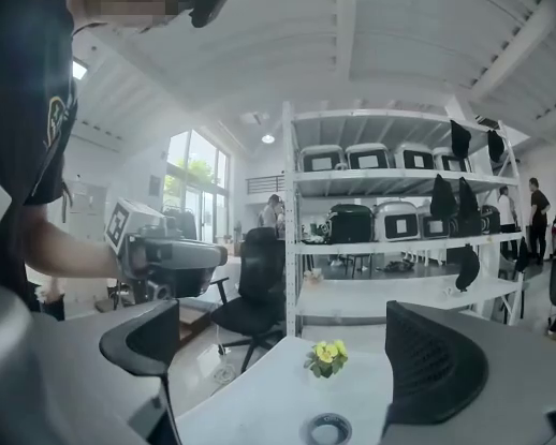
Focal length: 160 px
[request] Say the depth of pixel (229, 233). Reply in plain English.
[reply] 560cm.
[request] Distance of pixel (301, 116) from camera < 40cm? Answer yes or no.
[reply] no
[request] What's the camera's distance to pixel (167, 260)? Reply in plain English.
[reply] It's roughly 17cm from the lens.
